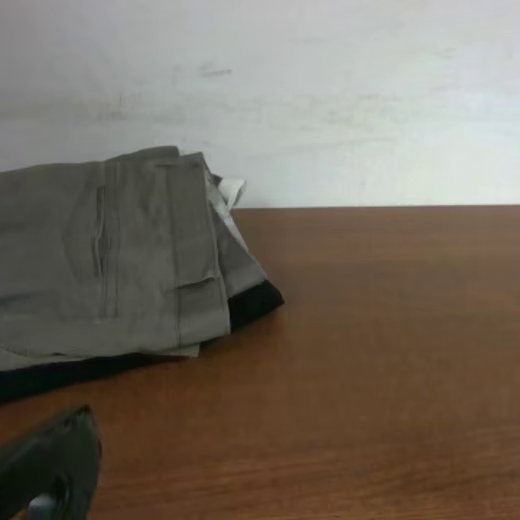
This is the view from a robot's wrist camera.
Report fingertip-to-grey shorts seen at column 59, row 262 range.
A. 34.7 centimetres
B. 19.7 centimetres
C. 11.2 centimetres
D. 6.4 centimetres
A. 34.7 centimetres
